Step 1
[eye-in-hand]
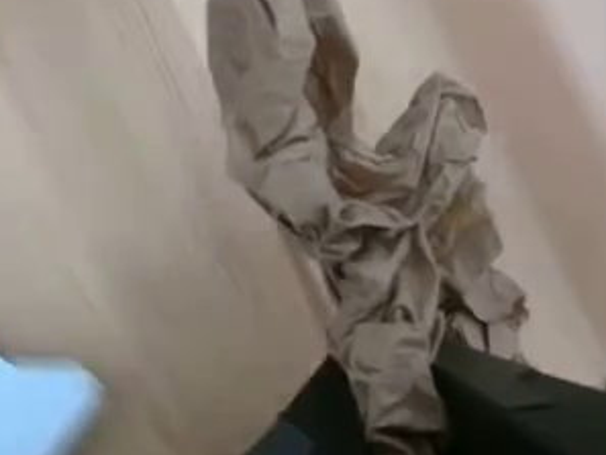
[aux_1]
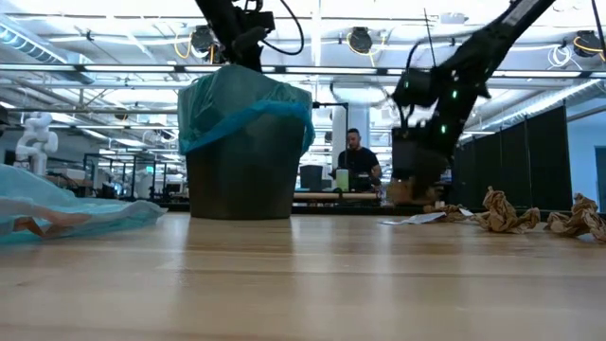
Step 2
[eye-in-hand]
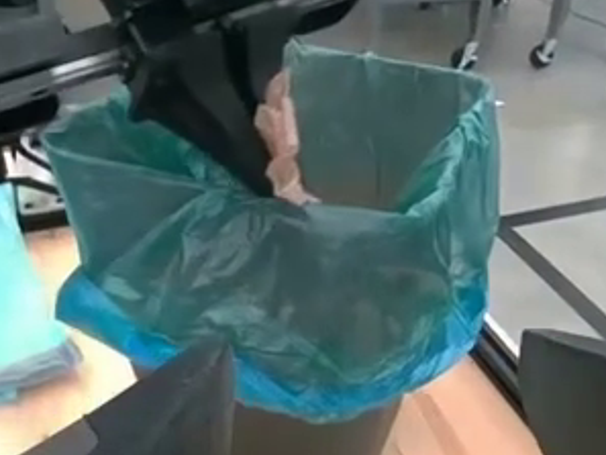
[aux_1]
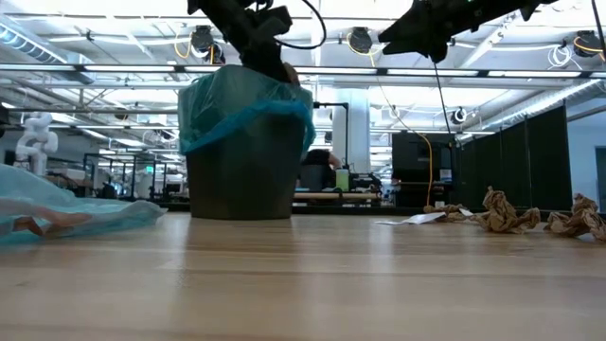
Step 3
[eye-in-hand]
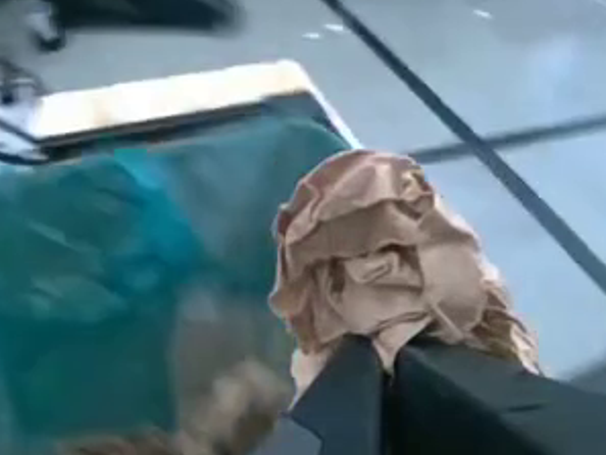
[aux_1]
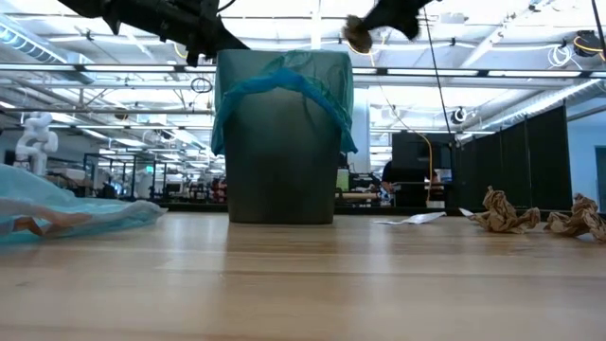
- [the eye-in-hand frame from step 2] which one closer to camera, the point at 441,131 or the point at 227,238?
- I'd say the point at 227,238.
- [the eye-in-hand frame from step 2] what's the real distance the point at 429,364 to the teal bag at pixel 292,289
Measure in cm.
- They're about 6.1 cm apart.
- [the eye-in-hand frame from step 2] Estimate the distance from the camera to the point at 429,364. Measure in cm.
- Looks like 25.6 cm.
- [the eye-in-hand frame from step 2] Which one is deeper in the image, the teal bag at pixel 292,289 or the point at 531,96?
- The point at 531,96 is further.
